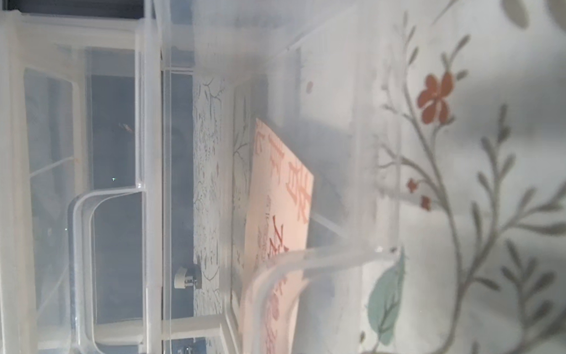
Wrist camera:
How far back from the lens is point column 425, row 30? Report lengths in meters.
0.100 m from the camera.
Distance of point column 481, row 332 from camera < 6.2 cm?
no
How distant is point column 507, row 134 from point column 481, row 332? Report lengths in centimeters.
3.9 cm
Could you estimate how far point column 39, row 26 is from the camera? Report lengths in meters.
0.151 m, roughly.
